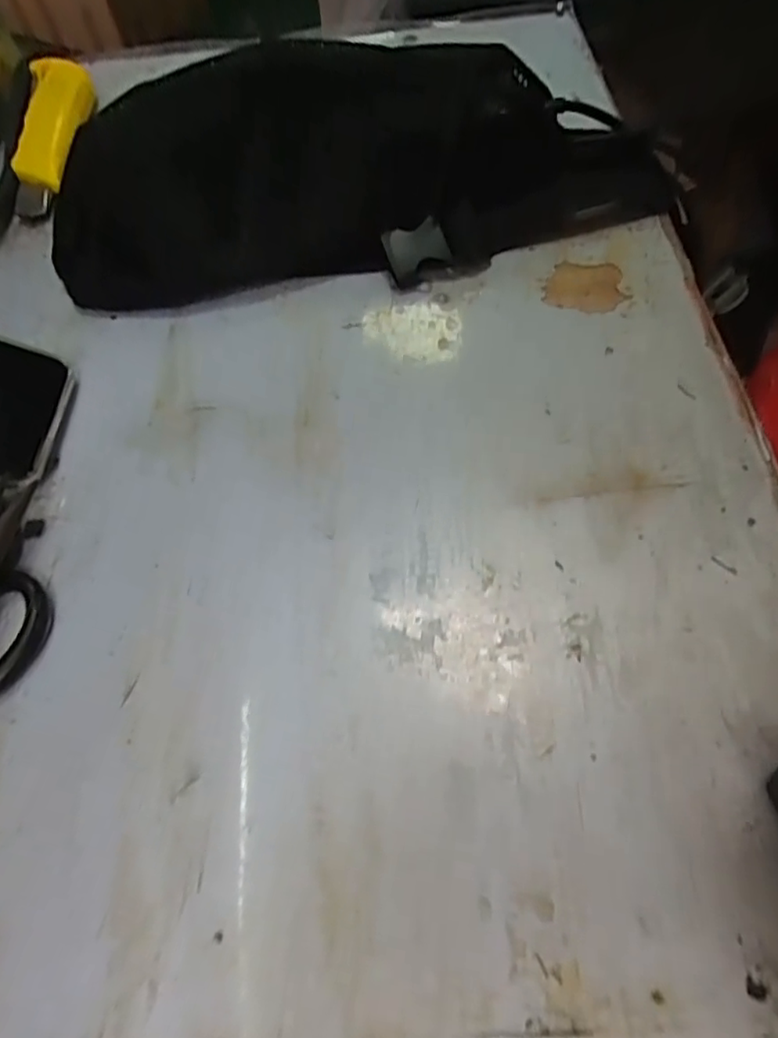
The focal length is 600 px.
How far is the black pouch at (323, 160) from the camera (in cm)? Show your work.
Opposite edges: (50, 254), (662, 164)
Actual size: about 34.1 cm
Size in the image = sqrt((662 - 50)^2 + (254 - 164)^2) = 619 px
Depth = focal length * actual size / size in the image = 600 * 34.1 / 619 = 33.1 cm
